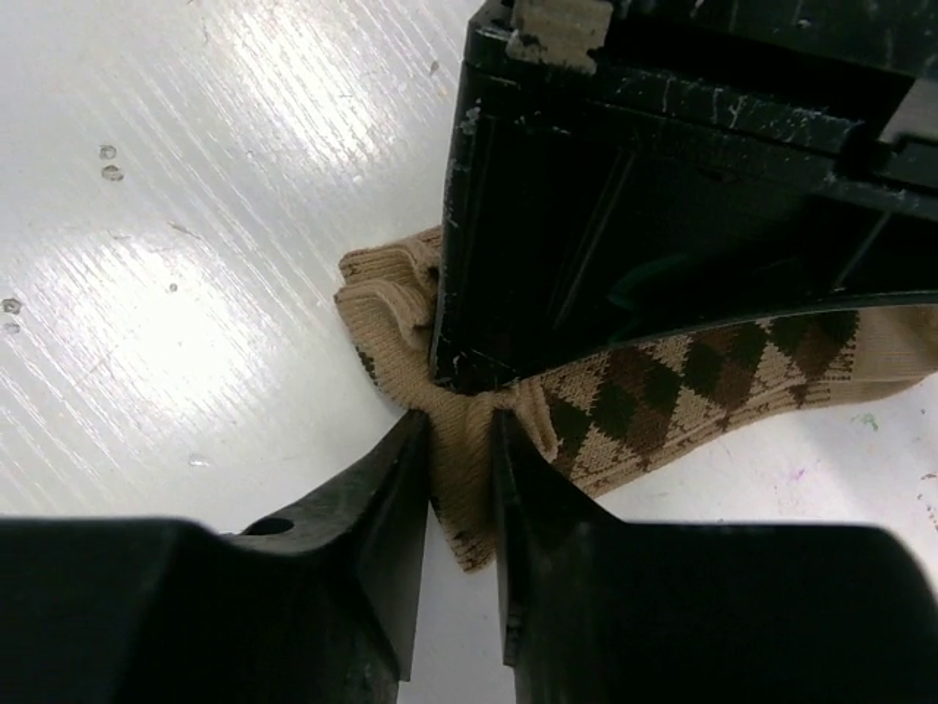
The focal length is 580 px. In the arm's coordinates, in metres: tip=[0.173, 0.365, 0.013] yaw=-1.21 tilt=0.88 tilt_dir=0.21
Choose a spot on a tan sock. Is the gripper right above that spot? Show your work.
Tan sock: at (617, 414)
Where the gripper would land: (460, 420)
Gap right in the picture ≈ 0.041 m
Gap up in the picture ≈ 0.002 m
Picture right, in the arm's axes = (cos(yaw), sin(yaw)) = (cos(-1.21), sin(-1.21)) = (0.353, -0.936)
Picture up, in the arm's axes = (-sin(yaw), cos(yaw)) = (0.936, 0.353)
Move = gap right × picture right + gap up × picture up = 0.041 × (0.353, -0.936) + 0.002 × (0.936, 0.353) = (0.016, -0.038) m
Goal = tip + move = (0.173, 0.365) + (0.016, -0.038) = (0.189, 0.327) m
Distance to move = √(0.016² + (-0.038)²) = 0.041 m
Lined up (within 0.02 m)? 0.041 ≥ 0.02, so no
